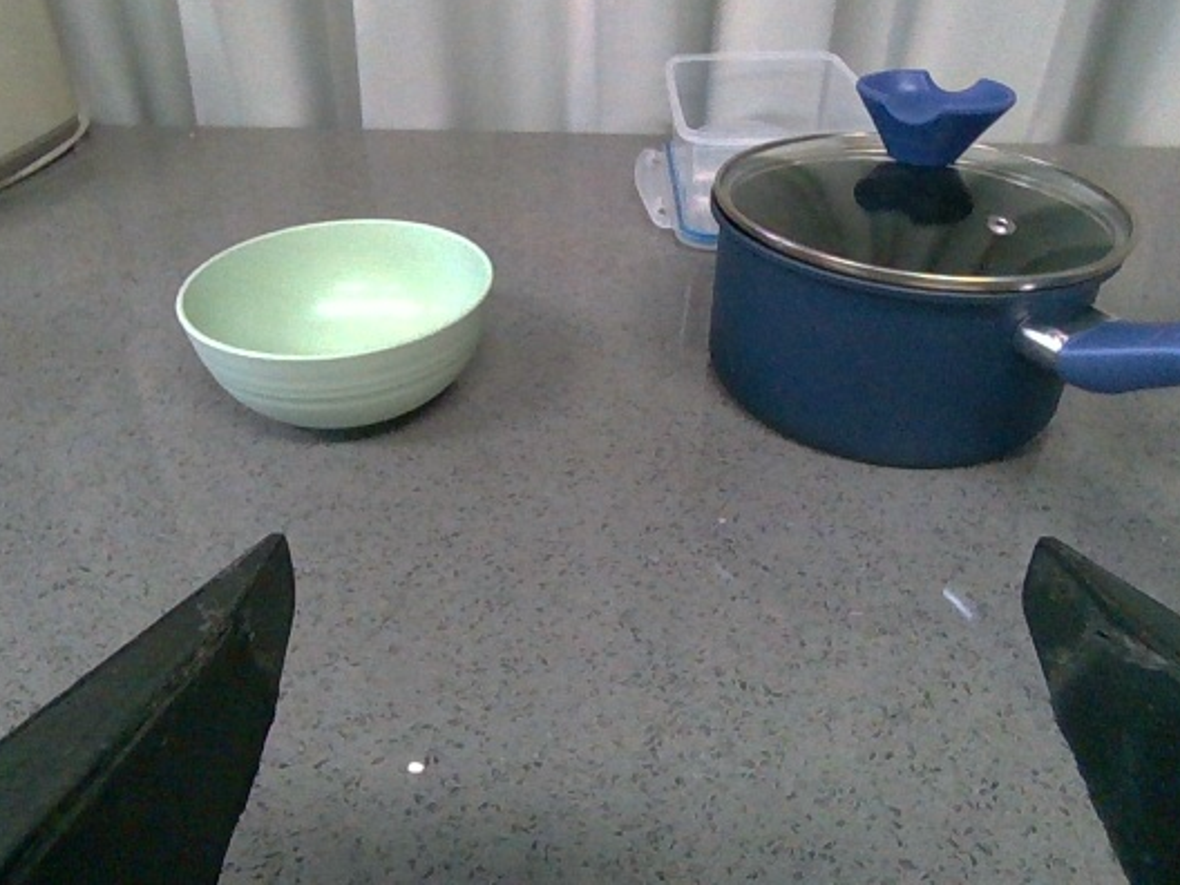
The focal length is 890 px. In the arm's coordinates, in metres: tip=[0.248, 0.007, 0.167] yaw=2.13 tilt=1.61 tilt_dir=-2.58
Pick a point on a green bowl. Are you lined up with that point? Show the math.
Green bowl: at (338, 318)
Where the gripper would land if lowered straight down: below the image
Error right in the image ≈ -0.130 m
Error up in the image ≈ 0.330 m
Image right, in the arm's axes = (cos(yaw), sin(yaw)) = (cos(2.13), sin(2.13)) = (-0.531, 0.848)
Image up, in the arm's axes = (-sin(yaw), cos(yaw)) = (-0.848, -0.531)
Move = error right * image right + error up * image up = -0.130 * (-0.531, 0.848) + 0.330 * (-0.848, -0.531) = (-0.211, -0.285) m
Target = tip + move = (0.248, 0.007) + (-0.211, -0.285) = (0.037, -0.278) m
Distance to move = sqrt((-0.211)^2 + (-0.285)^2) = 0.355 m
Lined up (within 0.02 m)? 0.355 >= 0.02, so no
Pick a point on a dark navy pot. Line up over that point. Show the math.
Dark navy pot: at (919, 316)
Where the gripper would land if lowered straight down: below the image
Error right in the image ≈ 0.119 m
Error up in the image ≈ 0.220 m
Image right, in the arm's axes = (cos(yaw), sin(yaw)) = (cos(2.13), sin(2.13)) = (-0.531, 0.848)
Image up, in the arm's axes = (-sin(yaw), cos(yaw)) = (-0.848, -0.531)
Move = error right * image right + error up * image up = 0.119 * (-0.531, 0.848) + 0.220 * (-0.848, -0.531) = (-0.250, -0.016) m
Target = tip + move = (0.248, 0.007) + (-0.250, -0.016) = (-0.002, -0.009) m
Distance to move = sqrt((-0.250)^2 + (-0.016)^2) = 0.251 m
Lined up to begin with (within 0.02 m)? 0.251 >= 0.02, so no
